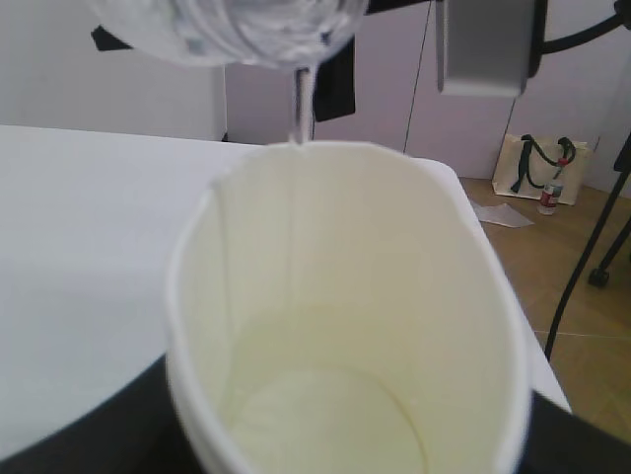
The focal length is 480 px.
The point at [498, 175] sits 2.1 m from the camera.
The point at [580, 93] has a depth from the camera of 2.0 m.
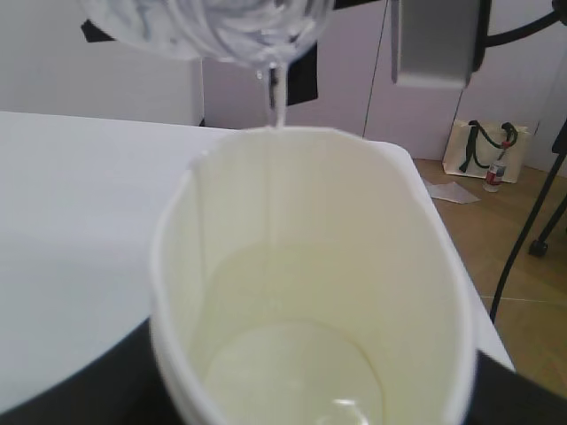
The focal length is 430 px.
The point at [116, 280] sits 0.3 m from the camera.
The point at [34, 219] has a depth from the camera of 0.3 m.
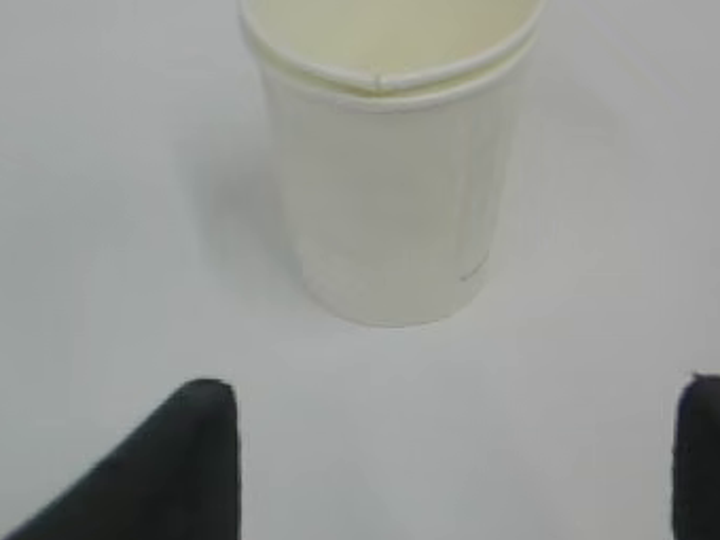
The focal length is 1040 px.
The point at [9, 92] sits 0.3 m from the camera.
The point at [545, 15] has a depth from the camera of 0.4 m.
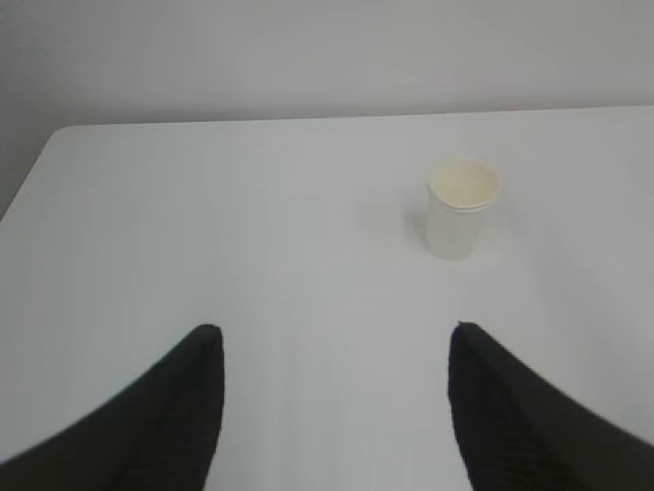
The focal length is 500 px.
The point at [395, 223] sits 0.6 m from the camera.
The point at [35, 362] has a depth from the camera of 0.5 m.
